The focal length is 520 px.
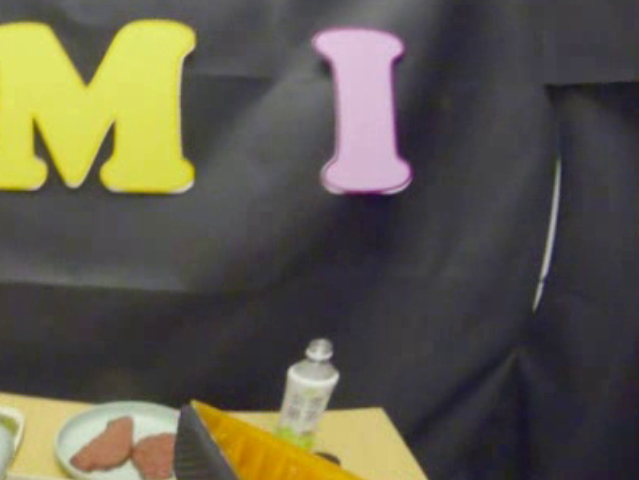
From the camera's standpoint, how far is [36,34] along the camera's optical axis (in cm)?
68.0

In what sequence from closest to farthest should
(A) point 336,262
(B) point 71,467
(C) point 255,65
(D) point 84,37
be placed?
(B) point 71,467, (D) point 84,37, (C) point 255,65, (A) point 336,262

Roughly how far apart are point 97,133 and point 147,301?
0.326 m

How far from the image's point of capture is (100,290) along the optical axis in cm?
78.6

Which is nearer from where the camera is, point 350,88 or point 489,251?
point 350,88

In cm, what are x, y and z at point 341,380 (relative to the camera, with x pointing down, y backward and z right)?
(29.4, -96.3, 6.2)

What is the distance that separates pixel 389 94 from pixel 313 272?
0.372 metres

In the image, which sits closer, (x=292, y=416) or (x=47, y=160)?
(x=292, y=416)

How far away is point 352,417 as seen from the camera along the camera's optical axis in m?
0.792

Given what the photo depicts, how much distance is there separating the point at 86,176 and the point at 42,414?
0.434 metres

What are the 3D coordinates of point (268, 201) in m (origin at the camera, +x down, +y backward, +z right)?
(-0.072, -0.853, -0.084)

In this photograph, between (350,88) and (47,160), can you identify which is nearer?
(47,160)

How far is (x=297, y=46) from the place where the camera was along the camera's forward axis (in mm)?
838

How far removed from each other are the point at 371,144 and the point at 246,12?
0.328m

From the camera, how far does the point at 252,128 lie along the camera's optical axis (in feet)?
2.732

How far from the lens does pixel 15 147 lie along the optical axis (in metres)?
0.705

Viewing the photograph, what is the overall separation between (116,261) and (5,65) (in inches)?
16.33

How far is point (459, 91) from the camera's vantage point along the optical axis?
0.932m

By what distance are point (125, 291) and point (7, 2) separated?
1.939 feet

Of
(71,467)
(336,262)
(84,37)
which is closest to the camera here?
(71,467)

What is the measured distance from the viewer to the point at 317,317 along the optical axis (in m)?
0.922

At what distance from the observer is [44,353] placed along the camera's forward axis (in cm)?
77.5

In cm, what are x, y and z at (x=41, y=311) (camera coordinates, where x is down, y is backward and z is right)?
(14.1, -75.9, -44.8)
